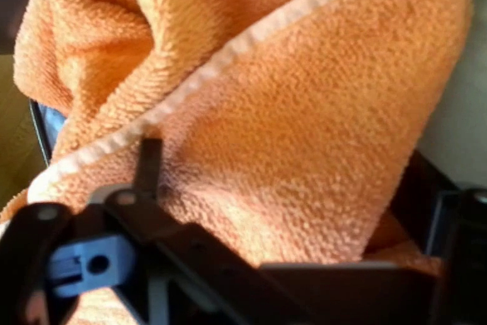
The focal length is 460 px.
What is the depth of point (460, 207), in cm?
11.4
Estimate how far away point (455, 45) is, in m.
0.153
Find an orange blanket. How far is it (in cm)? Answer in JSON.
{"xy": [258, 47], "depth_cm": 15.4}
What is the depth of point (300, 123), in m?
0.152
